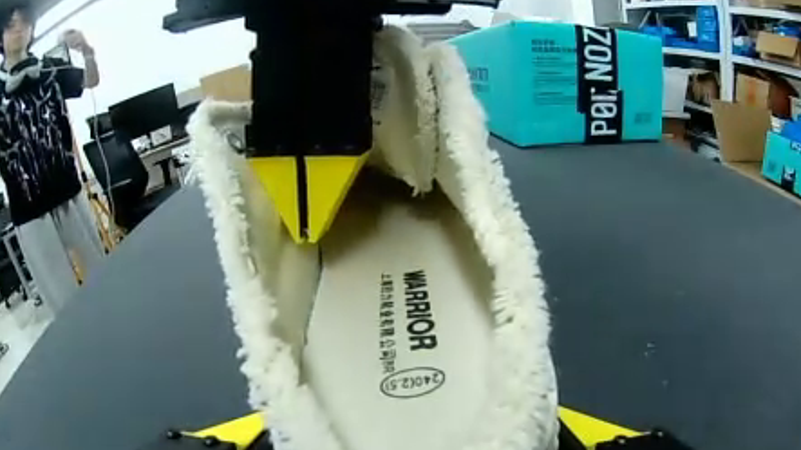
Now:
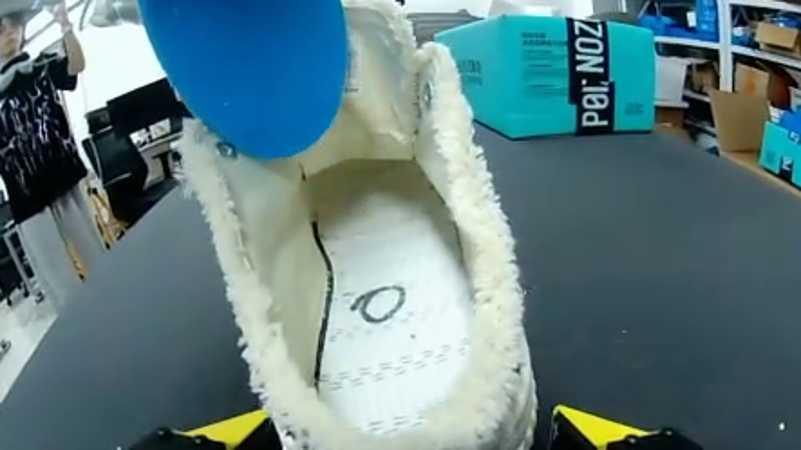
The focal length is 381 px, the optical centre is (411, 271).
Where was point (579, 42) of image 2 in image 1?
[588, 49]
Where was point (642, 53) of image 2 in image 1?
[651, 61]
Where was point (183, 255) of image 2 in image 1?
[182, 260]
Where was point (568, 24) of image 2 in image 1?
[577, 31]
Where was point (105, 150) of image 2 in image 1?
[107, 155]
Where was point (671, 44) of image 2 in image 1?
[673, 54]
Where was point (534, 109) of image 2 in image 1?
[543, 117]
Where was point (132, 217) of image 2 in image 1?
[132, 223]
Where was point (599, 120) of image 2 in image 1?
[607, 129]
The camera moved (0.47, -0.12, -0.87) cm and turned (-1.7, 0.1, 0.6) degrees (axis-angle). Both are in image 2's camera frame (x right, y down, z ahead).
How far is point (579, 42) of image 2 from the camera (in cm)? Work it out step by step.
Match in image 1: (588, 49)
Lens distortion: too large to triangulate
Depth by eye ≈ 34.9 cm
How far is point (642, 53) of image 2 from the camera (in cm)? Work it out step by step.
Match in image 1: (651, 61)
Lens distortion: too large to triangulate
Depth by eye ≈ 36.1 cm
